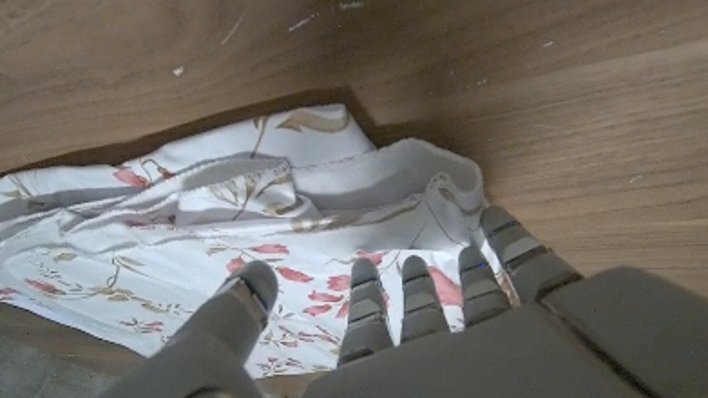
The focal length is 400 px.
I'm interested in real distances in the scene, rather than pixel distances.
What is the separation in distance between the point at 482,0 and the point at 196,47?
104 mm

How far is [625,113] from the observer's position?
0.495 ft

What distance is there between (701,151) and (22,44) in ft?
0.90

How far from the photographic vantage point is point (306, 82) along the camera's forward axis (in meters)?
0.16

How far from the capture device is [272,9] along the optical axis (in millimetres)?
142

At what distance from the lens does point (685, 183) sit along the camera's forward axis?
0.17 m

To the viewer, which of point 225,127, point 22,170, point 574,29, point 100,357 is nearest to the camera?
point 574,29

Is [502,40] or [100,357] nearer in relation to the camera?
[502,40]

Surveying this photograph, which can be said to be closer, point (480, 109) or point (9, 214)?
point (480, 109)

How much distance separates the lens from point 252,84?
166mm

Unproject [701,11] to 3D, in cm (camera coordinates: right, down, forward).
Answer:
(10.1, -5.0, 12.2)

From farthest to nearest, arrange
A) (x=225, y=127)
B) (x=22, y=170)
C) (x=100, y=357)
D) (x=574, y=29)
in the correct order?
1. (x=100, y=357)
2. (x=22, y=170)
3. (x=225, y=127)
4. (x=574, y=29)

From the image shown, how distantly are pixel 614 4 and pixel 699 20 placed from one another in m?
0.03

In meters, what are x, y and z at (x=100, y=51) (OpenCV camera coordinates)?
(-0.101, -0.054, 0.166)

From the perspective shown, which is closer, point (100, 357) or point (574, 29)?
point (574, 29)

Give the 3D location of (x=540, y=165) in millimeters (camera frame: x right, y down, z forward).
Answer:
(81, -13, 177)

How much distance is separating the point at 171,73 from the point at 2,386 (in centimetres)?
113.5

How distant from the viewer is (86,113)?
7.70 inches

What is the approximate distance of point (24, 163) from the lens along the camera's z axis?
238 mm

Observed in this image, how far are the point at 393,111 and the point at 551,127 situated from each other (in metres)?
0.06

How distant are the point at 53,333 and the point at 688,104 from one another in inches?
38.76

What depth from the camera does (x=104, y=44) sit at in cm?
16.3

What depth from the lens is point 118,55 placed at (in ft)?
0.54
